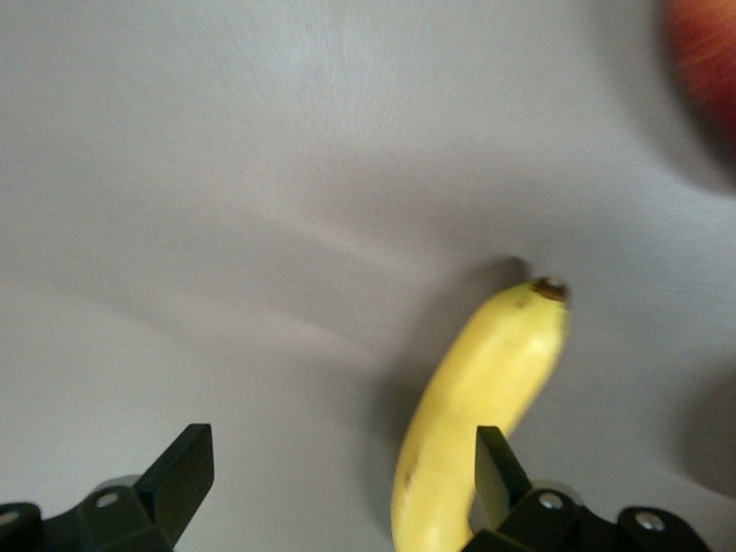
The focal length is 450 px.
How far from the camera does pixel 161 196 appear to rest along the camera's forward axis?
0.207 metres

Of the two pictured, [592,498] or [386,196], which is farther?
[592,498]

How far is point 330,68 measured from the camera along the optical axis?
0.181m

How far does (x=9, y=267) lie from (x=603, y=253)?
0.290 metres

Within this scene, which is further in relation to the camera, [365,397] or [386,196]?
[365,397]

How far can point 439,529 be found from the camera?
204mm

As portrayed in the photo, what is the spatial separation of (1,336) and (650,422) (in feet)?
1.123

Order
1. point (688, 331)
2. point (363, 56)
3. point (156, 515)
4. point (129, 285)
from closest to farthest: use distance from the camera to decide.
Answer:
point (156, 515), point (363, 56), point (688, 331), point (129, 285)

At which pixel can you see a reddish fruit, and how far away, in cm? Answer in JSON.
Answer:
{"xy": [707, 59], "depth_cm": 13.7}

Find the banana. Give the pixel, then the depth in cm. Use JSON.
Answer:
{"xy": [477, 415], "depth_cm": 18.4}

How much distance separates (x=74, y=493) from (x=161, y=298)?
156mm

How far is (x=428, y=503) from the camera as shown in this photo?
20.0 centimetres

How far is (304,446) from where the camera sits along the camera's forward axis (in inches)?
9.59

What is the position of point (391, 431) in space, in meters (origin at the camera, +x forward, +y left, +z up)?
(0.235, -0.010, -0.080)

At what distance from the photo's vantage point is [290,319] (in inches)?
8.64

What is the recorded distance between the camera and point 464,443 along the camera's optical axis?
189mm

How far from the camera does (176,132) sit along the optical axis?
0.196 meters

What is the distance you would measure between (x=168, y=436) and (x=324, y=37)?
22.3 cm

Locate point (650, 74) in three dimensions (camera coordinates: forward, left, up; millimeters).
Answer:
(168, -106, 79)
